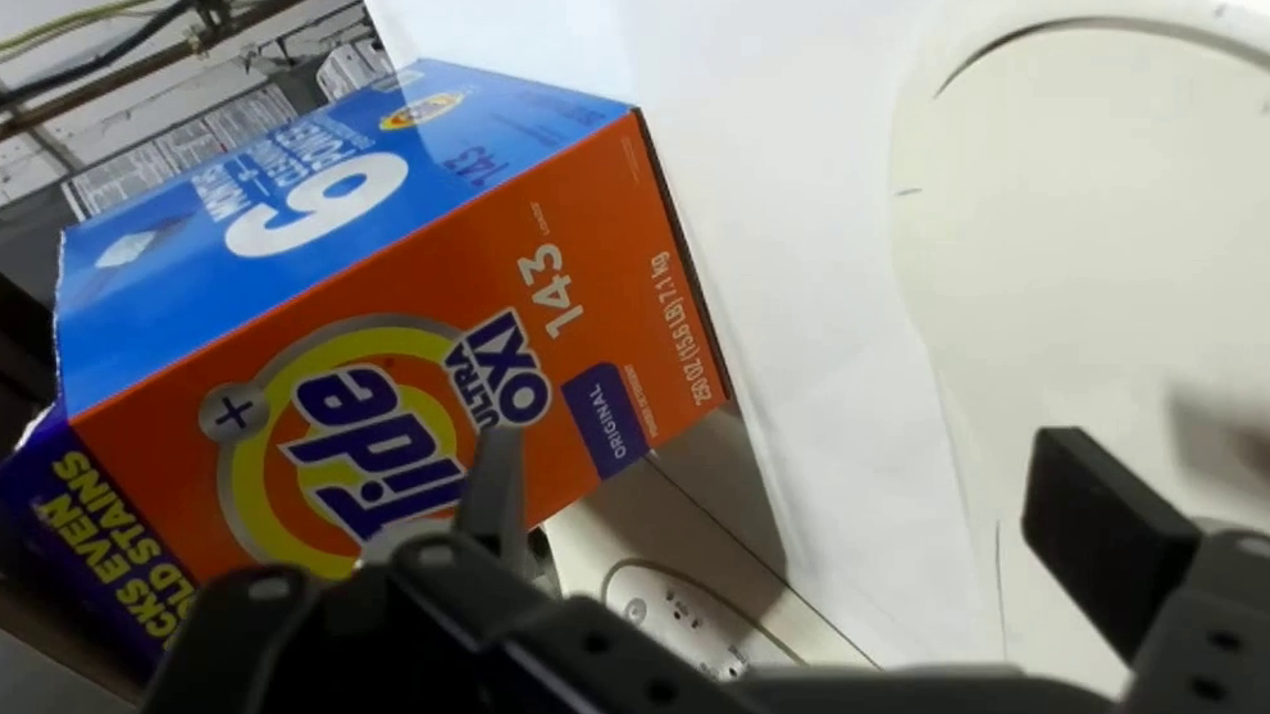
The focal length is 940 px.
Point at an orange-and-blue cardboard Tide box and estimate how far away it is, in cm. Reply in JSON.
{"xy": [367, 313], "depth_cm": 36.7}
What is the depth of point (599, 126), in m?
0.397
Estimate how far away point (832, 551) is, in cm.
47.9
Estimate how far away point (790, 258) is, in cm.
35.8
